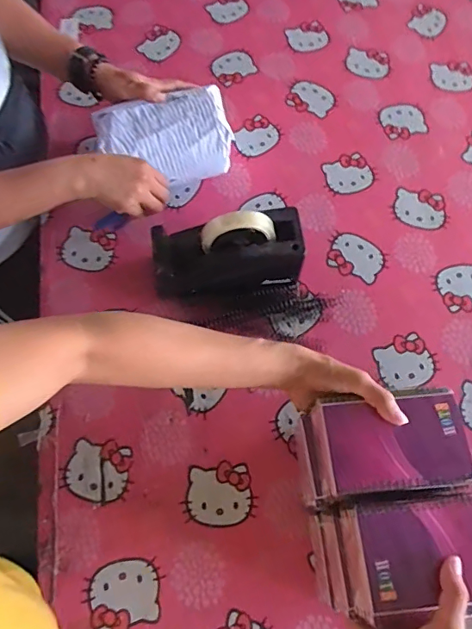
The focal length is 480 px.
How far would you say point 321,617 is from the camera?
1.804 ft

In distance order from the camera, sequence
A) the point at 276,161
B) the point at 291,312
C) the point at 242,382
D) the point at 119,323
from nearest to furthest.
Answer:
the point at 119,323 < the point at 242,382 < the point at 291,312 < the point at 276,161

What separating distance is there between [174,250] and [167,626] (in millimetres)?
447

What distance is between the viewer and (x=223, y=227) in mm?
600

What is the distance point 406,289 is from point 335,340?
0.460 ft

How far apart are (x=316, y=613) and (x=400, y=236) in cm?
53.2

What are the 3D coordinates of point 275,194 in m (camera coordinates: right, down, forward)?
(0.063, -0.194, 0.777)

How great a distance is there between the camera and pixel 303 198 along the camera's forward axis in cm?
77.2

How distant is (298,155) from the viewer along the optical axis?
819 mm

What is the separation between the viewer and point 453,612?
38.0 centimetres

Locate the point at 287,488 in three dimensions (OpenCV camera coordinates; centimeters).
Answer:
(6.4, 21.7, 60.3)

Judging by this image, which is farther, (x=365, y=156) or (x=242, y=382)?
(x=365, y=156)

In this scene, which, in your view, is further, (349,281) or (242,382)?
(349,281)

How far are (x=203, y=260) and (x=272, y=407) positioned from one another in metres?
0.21

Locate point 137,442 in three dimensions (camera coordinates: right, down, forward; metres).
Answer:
(-0.128, 0.165, 0.622)

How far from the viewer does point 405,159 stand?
0.82m

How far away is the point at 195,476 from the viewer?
23.80 inches

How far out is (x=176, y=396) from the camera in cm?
64.0

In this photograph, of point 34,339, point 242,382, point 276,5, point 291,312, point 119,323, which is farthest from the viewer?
point 276,5

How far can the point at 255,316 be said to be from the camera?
68.5 centimetres

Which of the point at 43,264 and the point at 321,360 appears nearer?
the point at 321,360

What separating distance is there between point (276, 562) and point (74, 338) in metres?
0.37

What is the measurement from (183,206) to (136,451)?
15.24 inches
